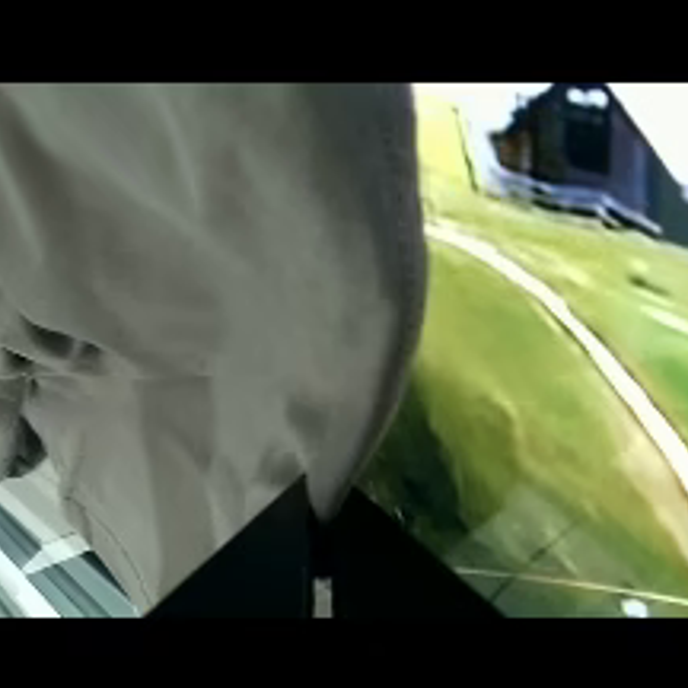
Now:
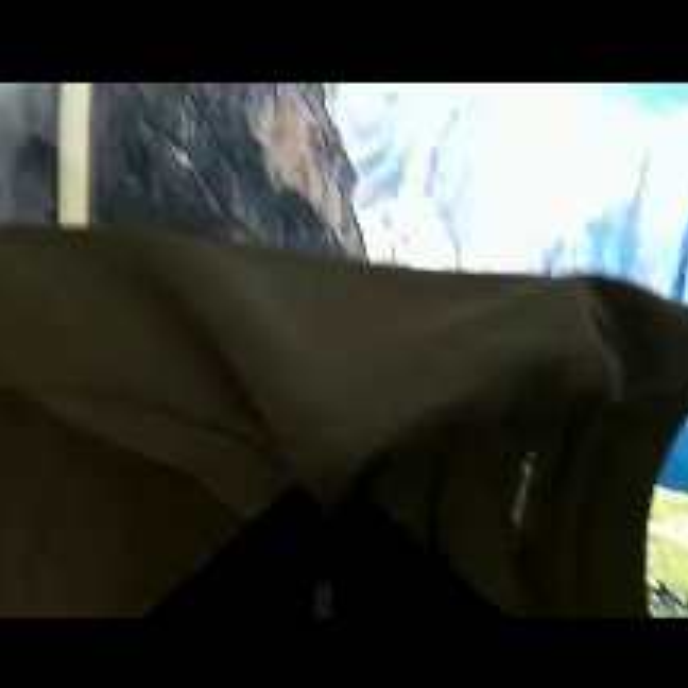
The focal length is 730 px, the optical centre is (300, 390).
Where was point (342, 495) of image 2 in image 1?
on the gripper
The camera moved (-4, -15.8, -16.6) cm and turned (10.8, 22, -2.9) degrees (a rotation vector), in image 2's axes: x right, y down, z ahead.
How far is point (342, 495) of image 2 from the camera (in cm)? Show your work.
Same point in image 1: it moves with the camera, so can't triangulate
Estimated depth ≈ 15.3 cm
